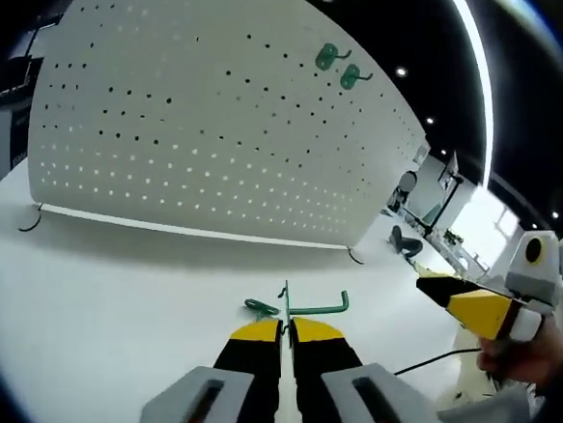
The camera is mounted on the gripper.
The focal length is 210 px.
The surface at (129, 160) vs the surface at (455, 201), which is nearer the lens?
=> the surface at (129, 160)
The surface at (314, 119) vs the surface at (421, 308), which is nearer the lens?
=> the surface at (314, 119)
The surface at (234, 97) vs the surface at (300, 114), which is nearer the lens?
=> the surface at (234, 97)
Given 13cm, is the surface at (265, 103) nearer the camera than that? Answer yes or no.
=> no
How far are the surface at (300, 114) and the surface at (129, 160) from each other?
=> 23.0cm
